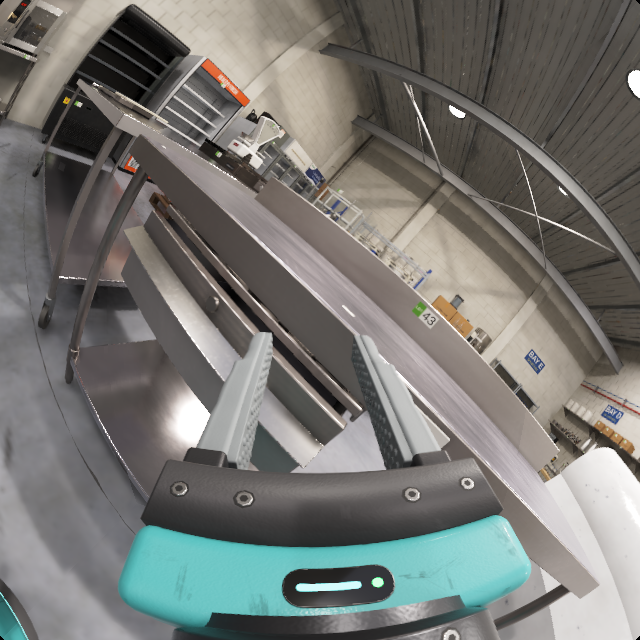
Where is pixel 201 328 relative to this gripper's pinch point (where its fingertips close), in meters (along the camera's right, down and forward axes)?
(-0.145, -0.006, 0.154)

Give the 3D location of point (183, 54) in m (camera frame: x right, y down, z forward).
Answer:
(-1.806, -3.513, 2.006)

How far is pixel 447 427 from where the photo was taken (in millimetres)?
278

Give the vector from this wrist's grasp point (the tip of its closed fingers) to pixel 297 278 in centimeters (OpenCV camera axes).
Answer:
(-2.3, -6.8, 16.6)

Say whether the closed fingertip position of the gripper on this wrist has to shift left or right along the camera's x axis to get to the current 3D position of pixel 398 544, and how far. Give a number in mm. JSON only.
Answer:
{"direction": "right", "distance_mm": 20}

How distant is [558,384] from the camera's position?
244.45 inches

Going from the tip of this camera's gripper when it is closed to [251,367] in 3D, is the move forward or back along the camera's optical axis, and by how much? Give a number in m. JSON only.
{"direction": "back", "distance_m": 0.047}

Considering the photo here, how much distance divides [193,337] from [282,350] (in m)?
0.339

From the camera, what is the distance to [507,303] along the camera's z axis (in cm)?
682.7

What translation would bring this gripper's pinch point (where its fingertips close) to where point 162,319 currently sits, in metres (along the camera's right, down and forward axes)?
(-0.240, -0.017, 0.205)

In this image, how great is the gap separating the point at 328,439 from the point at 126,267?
1.488 ft

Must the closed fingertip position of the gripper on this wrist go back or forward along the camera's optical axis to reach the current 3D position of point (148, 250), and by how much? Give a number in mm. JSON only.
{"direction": "forward", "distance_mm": 192}

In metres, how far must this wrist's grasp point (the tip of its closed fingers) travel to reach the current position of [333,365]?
0.160

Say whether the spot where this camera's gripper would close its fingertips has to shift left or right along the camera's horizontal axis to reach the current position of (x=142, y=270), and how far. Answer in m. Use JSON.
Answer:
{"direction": "left", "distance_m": 0.299}

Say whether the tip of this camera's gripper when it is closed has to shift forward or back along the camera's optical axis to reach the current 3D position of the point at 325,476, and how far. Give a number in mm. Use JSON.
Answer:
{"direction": "back", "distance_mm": 112}

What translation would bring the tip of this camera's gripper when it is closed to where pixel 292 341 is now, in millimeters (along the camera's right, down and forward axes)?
(-29, 10, 165)

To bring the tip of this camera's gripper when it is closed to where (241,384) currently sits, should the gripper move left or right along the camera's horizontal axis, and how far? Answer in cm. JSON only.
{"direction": "left", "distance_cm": 2.8}

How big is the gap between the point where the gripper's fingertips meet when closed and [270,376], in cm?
16.1

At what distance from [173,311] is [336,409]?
11.52 inches

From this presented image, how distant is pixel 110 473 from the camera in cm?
60.3
